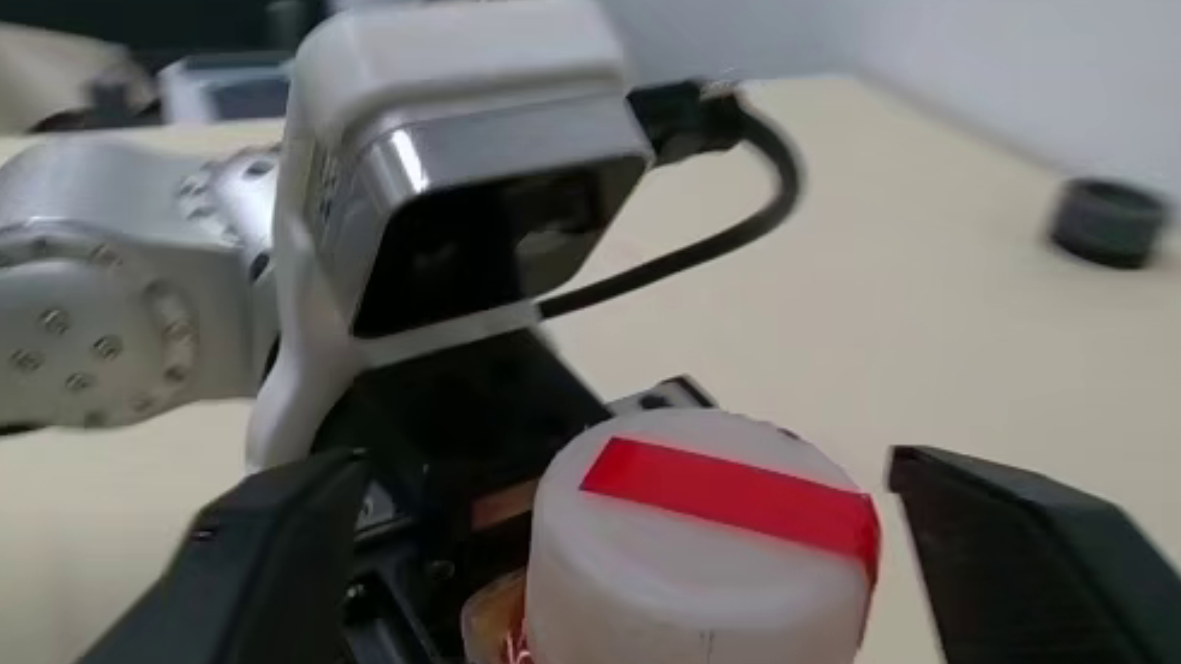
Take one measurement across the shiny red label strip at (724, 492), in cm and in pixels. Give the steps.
True size ≈ 3.3 cm
Edges: (601, 453), (878, 542)
Apparent size = sqrt((878 - 601)^2 + (542 - 453)^2) = 291 px
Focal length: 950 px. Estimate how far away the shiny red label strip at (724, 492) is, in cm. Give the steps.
Depth = focal length * true size / apparent size = 950 * 3.3 / 291 = 10.8 cm
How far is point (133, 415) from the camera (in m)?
0.221
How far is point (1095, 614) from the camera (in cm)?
6.9
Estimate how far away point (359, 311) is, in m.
0.147
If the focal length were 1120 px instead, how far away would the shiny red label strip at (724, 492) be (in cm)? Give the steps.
Depth = focal length * true size / apparent size = 1120 * 3.3 / 291 = 12.7 cm
